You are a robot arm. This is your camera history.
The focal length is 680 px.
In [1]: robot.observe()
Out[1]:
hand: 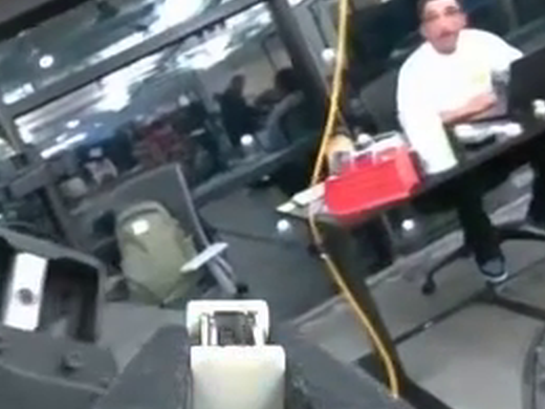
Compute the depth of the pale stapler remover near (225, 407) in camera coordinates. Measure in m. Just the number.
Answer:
0.09
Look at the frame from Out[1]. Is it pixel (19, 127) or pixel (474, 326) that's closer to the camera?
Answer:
pixel (474, 326)
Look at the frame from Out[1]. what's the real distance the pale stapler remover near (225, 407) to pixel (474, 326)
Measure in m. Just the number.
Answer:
3.23
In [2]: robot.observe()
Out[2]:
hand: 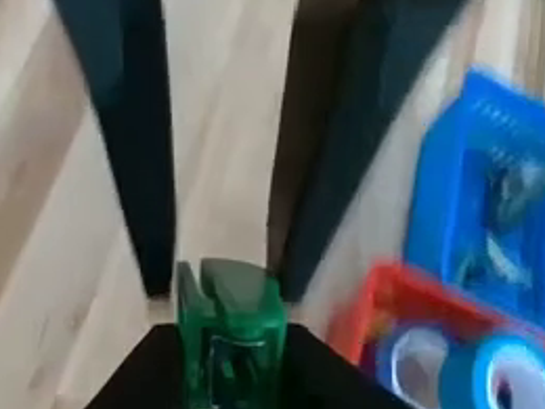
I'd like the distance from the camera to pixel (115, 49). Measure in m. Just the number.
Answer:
0.09
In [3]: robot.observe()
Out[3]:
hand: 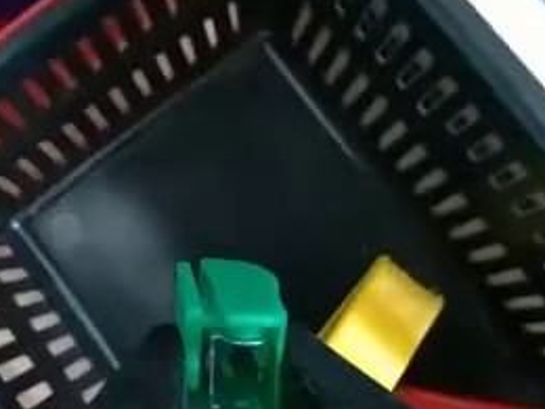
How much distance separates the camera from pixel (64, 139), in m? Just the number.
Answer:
0.16
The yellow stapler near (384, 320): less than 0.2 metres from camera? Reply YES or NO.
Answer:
YES.
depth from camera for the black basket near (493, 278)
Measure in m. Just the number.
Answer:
0.16
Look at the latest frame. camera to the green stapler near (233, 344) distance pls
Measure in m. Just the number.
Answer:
0.09
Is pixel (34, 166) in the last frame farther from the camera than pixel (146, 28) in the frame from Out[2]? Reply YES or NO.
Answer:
YES.
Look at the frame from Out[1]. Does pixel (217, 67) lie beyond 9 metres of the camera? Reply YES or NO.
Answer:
NO.
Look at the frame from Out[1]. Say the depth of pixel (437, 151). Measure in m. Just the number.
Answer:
2.44
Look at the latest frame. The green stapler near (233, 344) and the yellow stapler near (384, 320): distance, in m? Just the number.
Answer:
0.07
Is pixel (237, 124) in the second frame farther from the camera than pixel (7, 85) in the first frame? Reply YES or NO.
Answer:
NO.
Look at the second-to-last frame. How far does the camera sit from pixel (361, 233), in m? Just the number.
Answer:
0.44
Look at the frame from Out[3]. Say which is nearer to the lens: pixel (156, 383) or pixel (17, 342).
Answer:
pixel (156, 383)
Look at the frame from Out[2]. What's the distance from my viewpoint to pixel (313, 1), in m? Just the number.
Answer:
0.12
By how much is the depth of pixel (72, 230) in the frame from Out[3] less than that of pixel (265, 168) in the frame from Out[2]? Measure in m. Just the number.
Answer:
0.25
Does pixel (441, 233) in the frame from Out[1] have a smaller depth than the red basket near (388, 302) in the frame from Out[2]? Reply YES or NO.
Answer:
NO.
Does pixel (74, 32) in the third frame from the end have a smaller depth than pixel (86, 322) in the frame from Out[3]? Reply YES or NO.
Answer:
NO.
